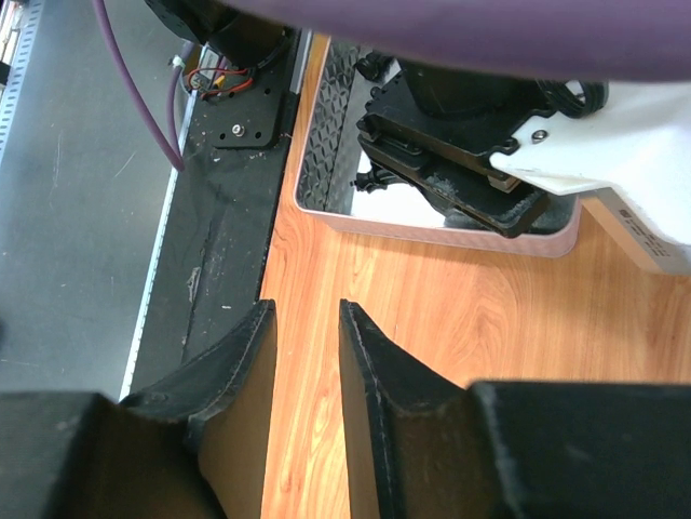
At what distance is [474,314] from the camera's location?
0.989 ft

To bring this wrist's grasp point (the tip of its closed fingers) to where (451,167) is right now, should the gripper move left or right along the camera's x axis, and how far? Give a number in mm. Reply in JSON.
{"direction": "right", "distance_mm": 65}

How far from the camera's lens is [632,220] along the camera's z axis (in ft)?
0.472

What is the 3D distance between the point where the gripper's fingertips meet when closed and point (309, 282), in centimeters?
20.7

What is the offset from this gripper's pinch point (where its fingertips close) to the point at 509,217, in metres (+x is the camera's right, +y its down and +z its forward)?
(0.081, -0.033, 0.036)

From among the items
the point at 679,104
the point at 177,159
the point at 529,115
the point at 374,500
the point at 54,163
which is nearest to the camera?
the point at 374,500

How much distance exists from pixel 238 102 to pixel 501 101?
288 mm

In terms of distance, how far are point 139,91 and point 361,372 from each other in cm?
49.8

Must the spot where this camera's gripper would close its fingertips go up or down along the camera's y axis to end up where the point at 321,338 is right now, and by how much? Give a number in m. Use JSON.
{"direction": "down", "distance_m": 0.041}

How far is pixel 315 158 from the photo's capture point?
33.5 cm

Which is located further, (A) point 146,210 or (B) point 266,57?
(A) point 146,210

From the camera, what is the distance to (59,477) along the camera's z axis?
2.9 cm

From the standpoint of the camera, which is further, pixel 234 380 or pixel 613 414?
pixel 234 380

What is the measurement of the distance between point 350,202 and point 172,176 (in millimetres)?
196

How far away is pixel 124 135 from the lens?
18.87 inches

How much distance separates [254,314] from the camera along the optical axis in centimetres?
12.6

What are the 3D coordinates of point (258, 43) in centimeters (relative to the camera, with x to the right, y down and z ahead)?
(-7.2, -17.9, 37.7)

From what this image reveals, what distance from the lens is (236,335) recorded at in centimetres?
10.8

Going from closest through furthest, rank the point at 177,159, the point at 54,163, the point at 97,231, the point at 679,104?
the point at 679,104, the point at 177,159, the point at 97,231, the point at 54,163

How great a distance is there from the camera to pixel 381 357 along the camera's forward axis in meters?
0.095

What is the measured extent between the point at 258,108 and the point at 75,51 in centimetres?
33.4

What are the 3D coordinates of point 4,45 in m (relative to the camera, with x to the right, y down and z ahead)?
(-0.500, -0.314, 0.633)

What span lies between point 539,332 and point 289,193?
8.29 inches

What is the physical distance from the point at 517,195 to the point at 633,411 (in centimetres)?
16.3

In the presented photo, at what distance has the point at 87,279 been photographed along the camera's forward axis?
46.3 cm

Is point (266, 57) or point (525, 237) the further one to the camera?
point (266, 57)

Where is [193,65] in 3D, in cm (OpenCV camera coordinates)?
(-15.3, -19.5, 45.2)
